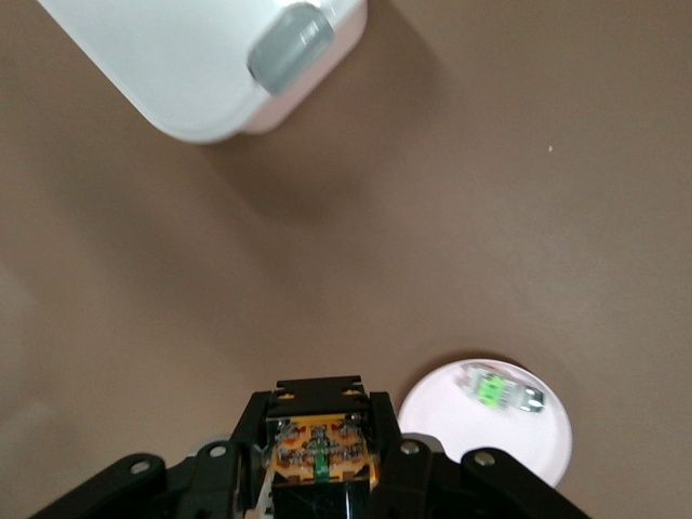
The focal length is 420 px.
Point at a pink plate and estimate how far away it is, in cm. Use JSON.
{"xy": [454, 411], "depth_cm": 47.5}
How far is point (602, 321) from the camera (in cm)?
44.0
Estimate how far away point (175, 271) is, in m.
0.509
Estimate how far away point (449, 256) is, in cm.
45.6
